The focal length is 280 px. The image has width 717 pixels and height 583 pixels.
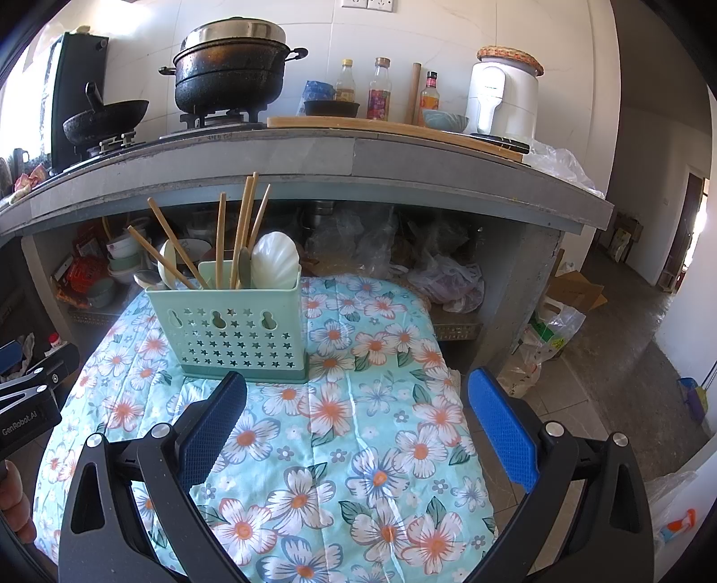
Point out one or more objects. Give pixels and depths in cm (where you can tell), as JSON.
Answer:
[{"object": "white plastic appliance", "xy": [503, 96], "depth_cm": 50.7}, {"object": "white tiled wall", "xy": [449, 44]}, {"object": "bare concrete floor", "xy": [627, 350]}, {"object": "dark doorway", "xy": [692, 215]}]

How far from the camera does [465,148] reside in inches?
14.76

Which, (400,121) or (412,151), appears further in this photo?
(400,121)

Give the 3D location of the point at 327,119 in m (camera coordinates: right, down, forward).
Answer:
(-0.041, -0.258, 0.343)

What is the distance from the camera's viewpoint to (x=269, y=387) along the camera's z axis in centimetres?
31.3

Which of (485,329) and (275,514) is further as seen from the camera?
(485,329)

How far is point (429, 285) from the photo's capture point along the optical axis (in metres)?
0.677

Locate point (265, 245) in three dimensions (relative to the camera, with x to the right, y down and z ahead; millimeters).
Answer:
(-98, -55, 287)

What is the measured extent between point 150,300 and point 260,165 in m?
0.233

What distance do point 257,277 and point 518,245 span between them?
516 mm

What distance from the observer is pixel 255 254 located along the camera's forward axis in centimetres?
28.9

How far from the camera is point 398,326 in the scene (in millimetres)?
439

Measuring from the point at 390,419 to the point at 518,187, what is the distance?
1.355ft

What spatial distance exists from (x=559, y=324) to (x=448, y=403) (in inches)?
23.59

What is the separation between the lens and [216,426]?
0.074 meters

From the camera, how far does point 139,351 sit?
1.063 feet

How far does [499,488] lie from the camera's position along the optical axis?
23.86 inches

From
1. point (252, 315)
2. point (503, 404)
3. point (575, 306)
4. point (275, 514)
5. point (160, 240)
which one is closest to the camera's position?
point (503, 404)
